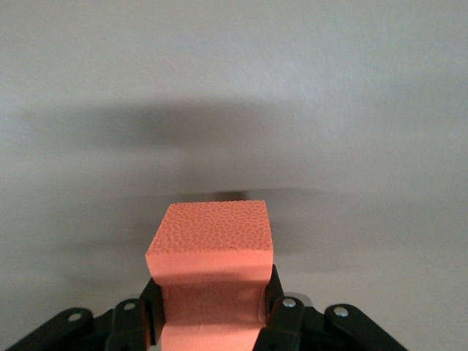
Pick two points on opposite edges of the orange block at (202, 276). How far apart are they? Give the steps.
Real size ≈ 5.4 cm
Edge pixels: (151, 276), (270, 276)
Apparent size = 270 - 151 = 119 px
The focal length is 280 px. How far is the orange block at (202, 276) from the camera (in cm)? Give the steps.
Depth = focal length * real size / apparent size = 280 * 5.4 / 119 = 12.7 cm
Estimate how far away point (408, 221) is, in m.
0.202
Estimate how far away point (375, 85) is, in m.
0.182
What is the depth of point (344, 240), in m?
0.206
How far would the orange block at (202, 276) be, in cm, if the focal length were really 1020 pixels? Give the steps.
Depth = focal length * real size / apparent size = 1020 * 5.4 / 119 = 46.3 cm
